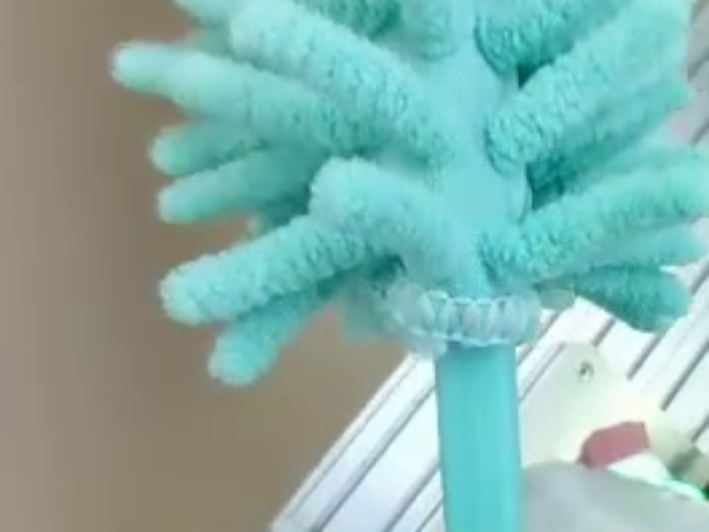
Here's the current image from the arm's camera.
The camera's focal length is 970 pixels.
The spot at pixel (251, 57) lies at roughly 0.102 metres from the camera.
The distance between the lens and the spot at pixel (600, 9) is 0.106 metres.
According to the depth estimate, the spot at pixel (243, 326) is 0.119 metres from the camera.
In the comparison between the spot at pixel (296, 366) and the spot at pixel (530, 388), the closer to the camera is the spot at pixel (296, 366).
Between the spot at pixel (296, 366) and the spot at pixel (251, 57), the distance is 0.272 metres.
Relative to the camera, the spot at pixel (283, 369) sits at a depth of 0.366 metres.
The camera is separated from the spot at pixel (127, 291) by 0.355 metres.
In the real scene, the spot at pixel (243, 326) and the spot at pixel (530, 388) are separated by 0.441 metres, point to point.
